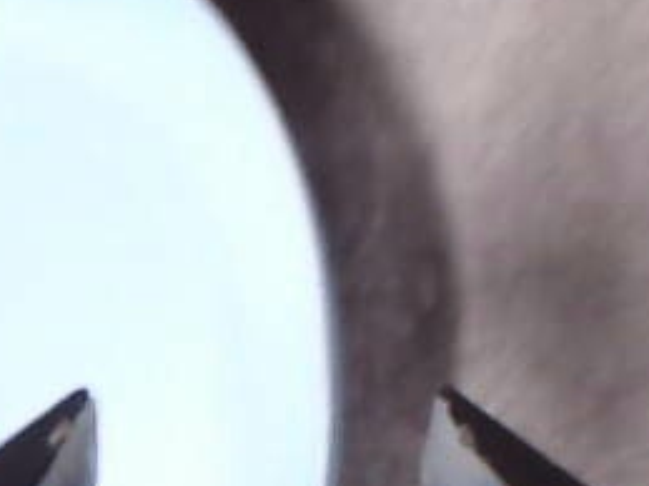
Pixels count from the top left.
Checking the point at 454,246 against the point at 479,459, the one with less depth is the point at 479,459.
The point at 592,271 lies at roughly 17.9 centimeters from the camera.
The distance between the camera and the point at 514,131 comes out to 18.8 centimeters.
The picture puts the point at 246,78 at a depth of 19.3 centimeters.
